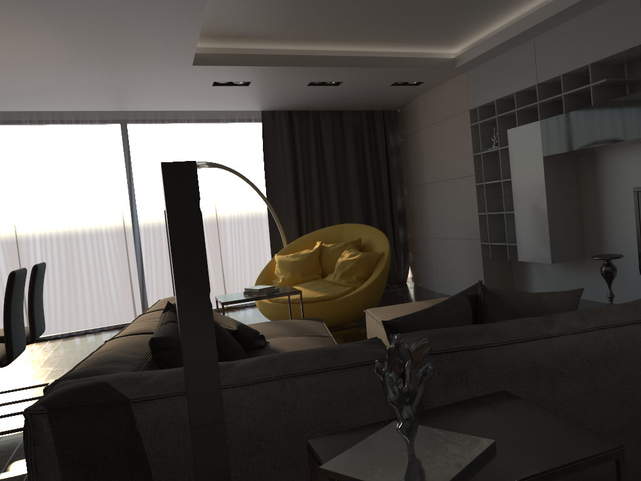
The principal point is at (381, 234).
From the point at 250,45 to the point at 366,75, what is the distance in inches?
48.9

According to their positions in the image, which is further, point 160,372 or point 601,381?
point 601,381

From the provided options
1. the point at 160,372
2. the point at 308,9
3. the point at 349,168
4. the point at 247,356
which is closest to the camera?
the point at 160,372

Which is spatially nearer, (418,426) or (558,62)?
(418,426)

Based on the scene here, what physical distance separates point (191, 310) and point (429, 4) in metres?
3.77

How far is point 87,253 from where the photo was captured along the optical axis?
21.1 feet

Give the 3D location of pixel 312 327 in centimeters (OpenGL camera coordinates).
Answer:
(-44, -59, -353)

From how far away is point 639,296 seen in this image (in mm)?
4550

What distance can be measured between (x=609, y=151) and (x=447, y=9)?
1.80 m

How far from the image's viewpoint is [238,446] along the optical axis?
5.10ft

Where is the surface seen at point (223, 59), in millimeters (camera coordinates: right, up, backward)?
(-1378, 1535, -4810)

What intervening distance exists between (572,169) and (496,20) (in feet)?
4.89

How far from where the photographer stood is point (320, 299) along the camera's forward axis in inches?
201

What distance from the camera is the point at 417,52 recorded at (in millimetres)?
5656

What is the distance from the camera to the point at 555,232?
495 cm

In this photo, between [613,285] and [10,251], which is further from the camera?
[10,251]

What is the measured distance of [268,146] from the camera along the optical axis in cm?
712

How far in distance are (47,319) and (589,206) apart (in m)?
5.93

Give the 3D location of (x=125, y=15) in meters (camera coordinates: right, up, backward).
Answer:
(-1.62, 1.39, -3.50)

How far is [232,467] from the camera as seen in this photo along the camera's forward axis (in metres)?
1.54

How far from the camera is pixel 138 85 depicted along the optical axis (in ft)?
17.0

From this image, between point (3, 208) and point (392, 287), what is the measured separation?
479 centimetres

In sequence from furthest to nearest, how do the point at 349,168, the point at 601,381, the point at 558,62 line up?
1. the point at 349,168
2. the point at 558,62
3. the point at 601,381
